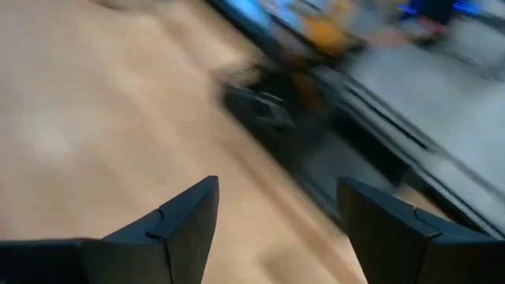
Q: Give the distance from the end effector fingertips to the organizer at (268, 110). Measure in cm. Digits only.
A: 19.4
